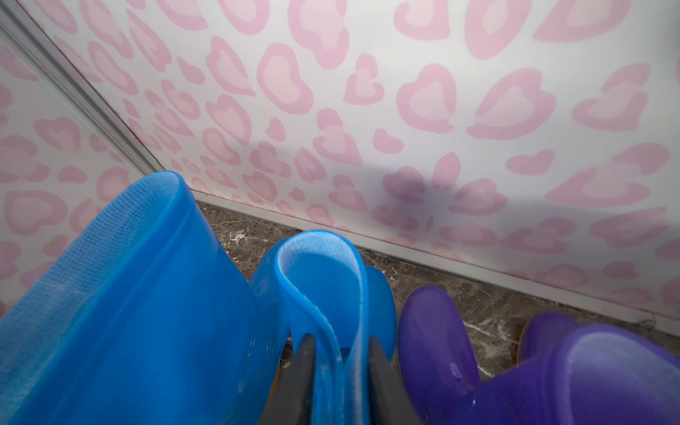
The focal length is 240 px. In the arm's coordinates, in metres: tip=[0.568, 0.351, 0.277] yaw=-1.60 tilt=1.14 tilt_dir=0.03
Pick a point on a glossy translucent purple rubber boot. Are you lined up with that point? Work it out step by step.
Glossy translucent purple rubber boot: at (549, 328)
Where the gripper would land if lowered vertically: (338, 349)
Offset right in the image ≈ 0.221 m
Offset up in the image ≈ 0.058 m
Image right, in the arm's axes = (cos(yaw), sin(yaw)) = (cos(-1.60), sin(-1.60)) = (-0.029, -1.000)
Image up, in the arm's axes = (-sin(yaw), cos(yaw)) = (1.000, -0.029)
Move = offset right × image right + offset up × image up = 0.221 × (-0.029, -1.000) + 0.058 × (1.000, -0.029) = (0.052, -0.223) m
Target = tip + move = (0.568, 0.351) + (0.052, -0.223) = (0.620, 0.128) m
Length of the move = √(0.052² + (-0.223)²) = 0.229 m
Lined up (within 0.02 m)? 0.229 ≥ 0.02, so no
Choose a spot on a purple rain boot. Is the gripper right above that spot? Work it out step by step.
Purple rain boot: at (437, 363)
Where the gripper would land if lowered vertically: (338, 349)
Offset right in the image ≈ 0.082 m
Offset up in the image ≈ 0.023 m (measured parallel to the ground, though from here the point appears below the landing spot)
Image right, in the arm's axes = (cos(yaw), sin(yaw)) = (cos(-1.60), sin(-1.60)) = (-0.029, -1.000)
Image up, in the arm's axes = (-sin(yaw), cos(yaw)) = (1.000, -0.029)
Move = offset right × image right + offset up × image up = 0.082 × (-0.029, -1.000) + 0.023 × (1.000, -0.029) = (0.021, -0.083) m
Target = tip + move = (0.568, 0.351) + (0.021, -0.083) = (0.589, 0.268) m
Length of the move = √(0.021² + (-0.083)²) = 0.086 m
Lined up (within 0.02 m)? 0.086 ≥ 0.02, so no
